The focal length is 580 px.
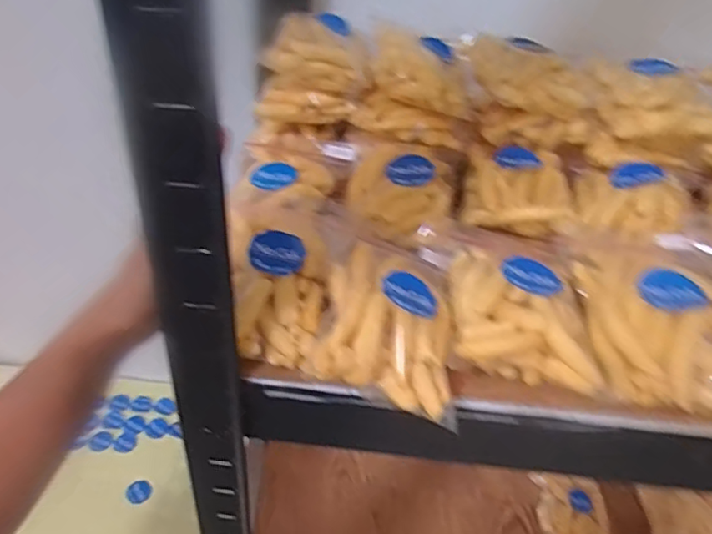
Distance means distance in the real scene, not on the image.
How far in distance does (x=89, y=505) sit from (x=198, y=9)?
0.595 m

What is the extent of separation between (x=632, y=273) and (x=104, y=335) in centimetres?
29.2

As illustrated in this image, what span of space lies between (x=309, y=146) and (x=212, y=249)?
0.201 meters

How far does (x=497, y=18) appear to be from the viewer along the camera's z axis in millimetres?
498

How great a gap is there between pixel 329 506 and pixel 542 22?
1.777 feet

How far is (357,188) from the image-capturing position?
0.352 metres

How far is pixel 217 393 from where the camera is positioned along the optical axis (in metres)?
0.267

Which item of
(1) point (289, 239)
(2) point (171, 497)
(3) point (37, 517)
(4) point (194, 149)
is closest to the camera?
(4) point (194, 149)

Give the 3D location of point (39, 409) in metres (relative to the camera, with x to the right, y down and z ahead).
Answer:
(-0.199, 0.089, 0.340)

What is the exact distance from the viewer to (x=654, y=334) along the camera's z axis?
279mm

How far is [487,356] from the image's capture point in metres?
0.261

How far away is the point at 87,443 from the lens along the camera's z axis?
65.3cm

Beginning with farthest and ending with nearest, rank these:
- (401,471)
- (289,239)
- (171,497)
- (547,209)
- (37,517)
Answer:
(401,471) > (171,497) > (37,517) > (547,209) > (289,239)

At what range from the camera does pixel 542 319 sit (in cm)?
26.3

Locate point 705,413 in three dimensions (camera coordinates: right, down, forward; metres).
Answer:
(0.146, 0.062, 0.265)

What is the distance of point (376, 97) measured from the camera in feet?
1.242

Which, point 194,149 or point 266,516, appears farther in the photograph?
point 266,516

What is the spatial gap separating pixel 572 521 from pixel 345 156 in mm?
514

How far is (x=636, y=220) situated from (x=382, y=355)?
18.4 centimetres

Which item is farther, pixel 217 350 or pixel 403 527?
pixel 403 527

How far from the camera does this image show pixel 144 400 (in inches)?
27.83

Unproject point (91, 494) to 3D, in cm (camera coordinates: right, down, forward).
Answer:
(-29.0, 24.9, 60.2)
